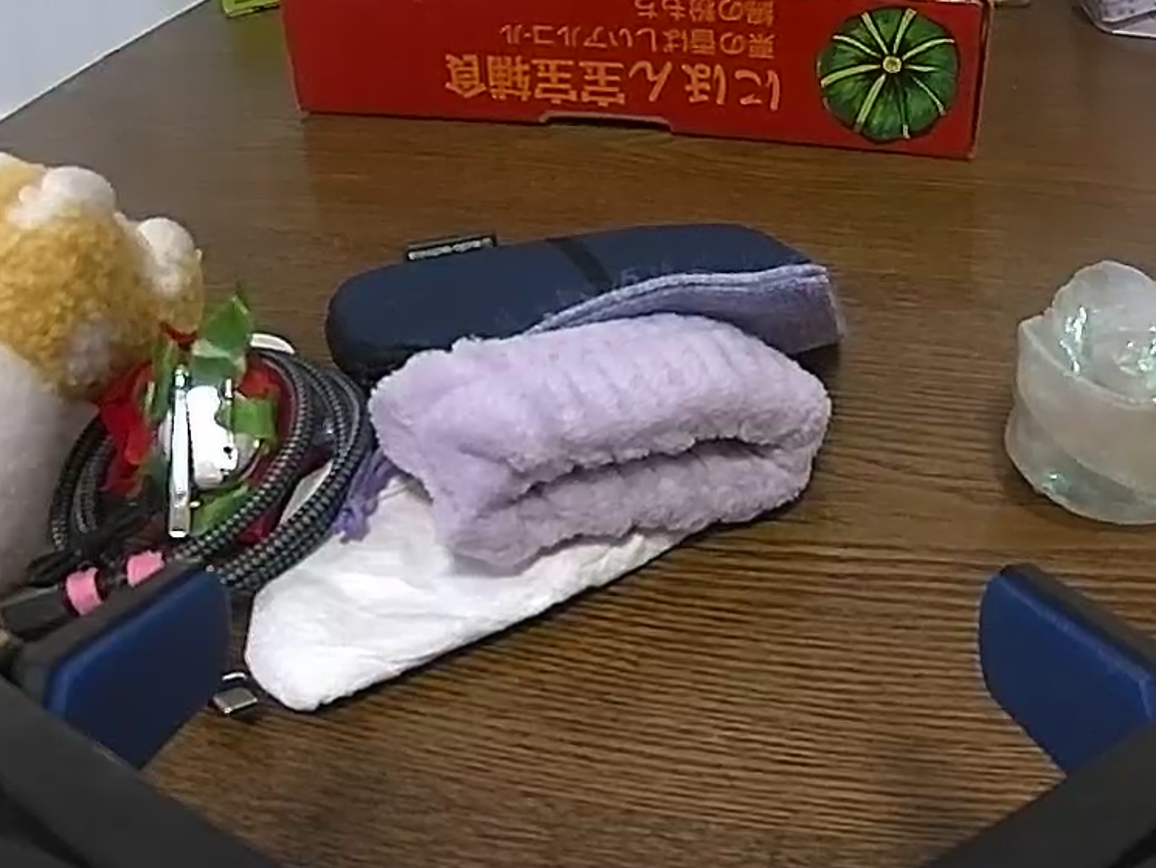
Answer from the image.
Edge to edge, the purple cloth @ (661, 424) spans 50 mm.
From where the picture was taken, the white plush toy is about 251 mm away.
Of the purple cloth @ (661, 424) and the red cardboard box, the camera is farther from the red cardboard box.
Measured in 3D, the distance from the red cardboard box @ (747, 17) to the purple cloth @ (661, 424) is 260 mm.
